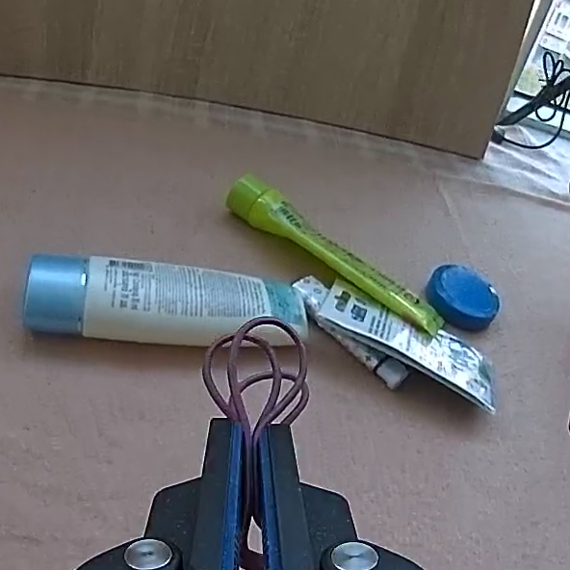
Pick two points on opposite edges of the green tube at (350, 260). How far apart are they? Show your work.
Real size ≈ 14.9 cm
Edge pixels: (230, 187), (438, 314)
Apparent size = sqrt((438 - 230)^2 + (314 - 187)^2) = 244 px
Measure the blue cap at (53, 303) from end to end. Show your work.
Real size ≈ 3.7 cm
Edge pixels: (51, 332), (57, 255)
Apparent size = sqrt((57 - 51)^2 + (332 - 255)^2) = 77 px
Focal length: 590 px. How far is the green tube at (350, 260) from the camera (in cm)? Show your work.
Depth = focal length * real size / apparent size = 590 * 14.9 / 244 = 36.0 cm
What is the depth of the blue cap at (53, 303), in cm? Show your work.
Depth = focal length * real size / apparent size = 590 * 3.7 / 77 = 28.4 cm
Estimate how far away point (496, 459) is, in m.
0.281
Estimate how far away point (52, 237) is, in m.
0.331
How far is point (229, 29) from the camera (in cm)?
46.3
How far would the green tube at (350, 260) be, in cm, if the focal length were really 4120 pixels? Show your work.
Depth = focal length * real size / apparent size = 4120 * 14.9 / 244 = 251.6 cm
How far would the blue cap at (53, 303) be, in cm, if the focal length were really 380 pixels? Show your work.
Depth = focal length * real size / apparent size = 380 * 3.7 / 77 = 18.3 cm
